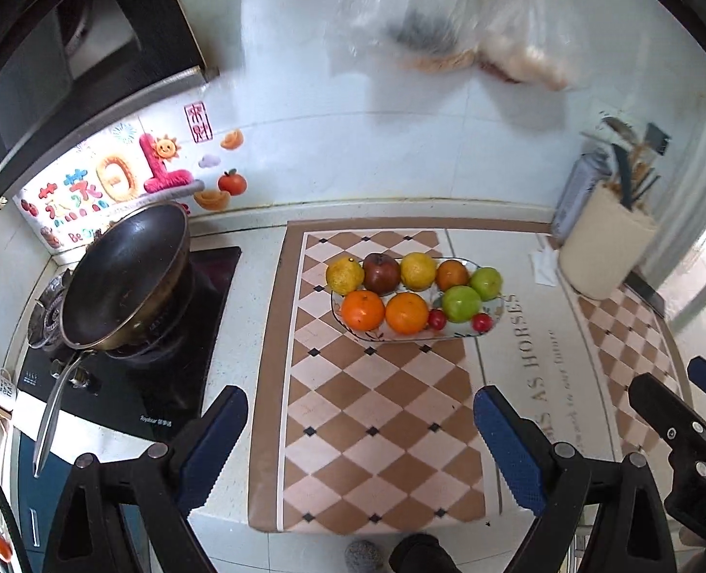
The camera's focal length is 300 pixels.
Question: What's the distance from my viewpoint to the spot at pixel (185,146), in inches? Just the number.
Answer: 18.1

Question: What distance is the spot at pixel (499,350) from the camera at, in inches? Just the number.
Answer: 16.4

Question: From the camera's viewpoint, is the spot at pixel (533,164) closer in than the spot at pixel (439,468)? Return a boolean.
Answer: false

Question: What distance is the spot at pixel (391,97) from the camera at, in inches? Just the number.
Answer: 16.4

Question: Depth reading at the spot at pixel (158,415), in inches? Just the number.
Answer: 14.4

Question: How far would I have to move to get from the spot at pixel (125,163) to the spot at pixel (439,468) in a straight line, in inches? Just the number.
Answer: 31.2

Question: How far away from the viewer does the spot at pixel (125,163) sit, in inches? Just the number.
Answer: 17.9

